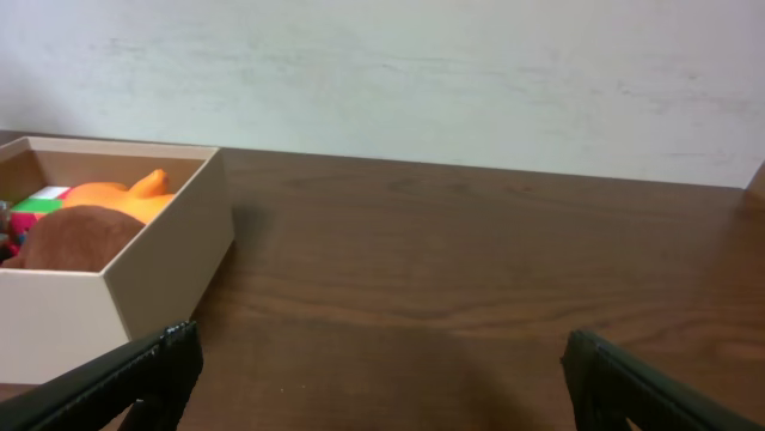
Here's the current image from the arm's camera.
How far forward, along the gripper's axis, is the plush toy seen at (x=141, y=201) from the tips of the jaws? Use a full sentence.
The approach depth from the fingertips to the plush toy seen at (x=141, y=201) is about 24.0 cm.
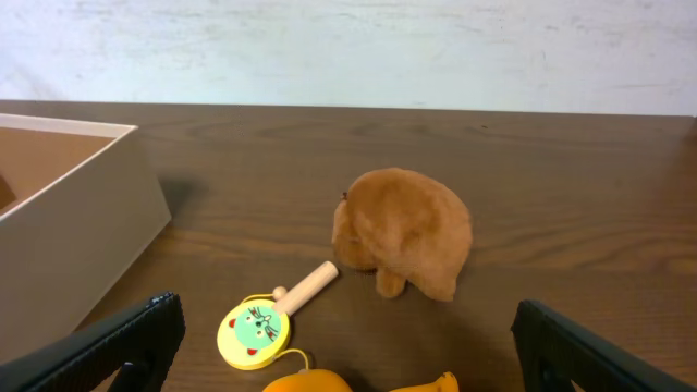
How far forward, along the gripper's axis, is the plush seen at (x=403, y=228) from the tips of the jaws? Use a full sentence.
The approach depth from the fingertips to the plush seen at (x=403, y=228) is about 14.2 cm.
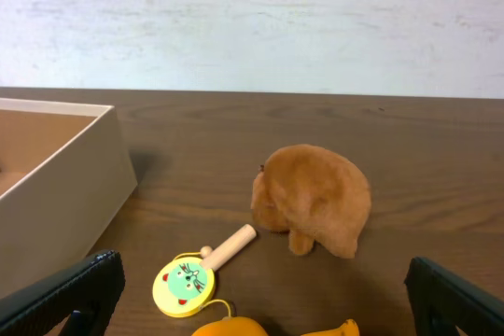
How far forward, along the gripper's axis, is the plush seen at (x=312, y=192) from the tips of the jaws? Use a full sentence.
The approach depth from the fingertips to the plush seen at (x=312, y=192) is about 14.3 cm.
